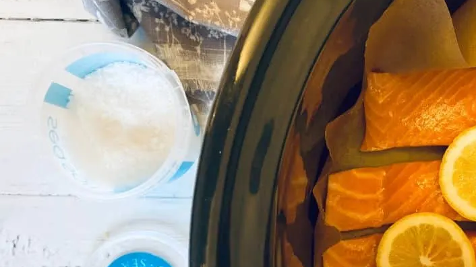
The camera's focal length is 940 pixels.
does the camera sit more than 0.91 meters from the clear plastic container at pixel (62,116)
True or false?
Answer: False
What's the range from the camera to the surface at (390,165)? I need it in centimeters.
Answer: About 48.5 centimeters
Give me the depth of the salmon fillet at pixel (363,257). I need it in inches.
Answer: About 18.8 inches
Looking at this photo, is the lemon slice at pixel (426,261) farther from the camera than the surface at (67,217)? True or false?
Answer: False
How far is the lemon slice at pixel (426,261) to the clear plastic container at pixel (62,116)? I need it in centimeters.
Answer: About 23.3 centimeters
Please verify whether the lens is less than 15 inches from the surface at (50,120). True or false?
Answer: False
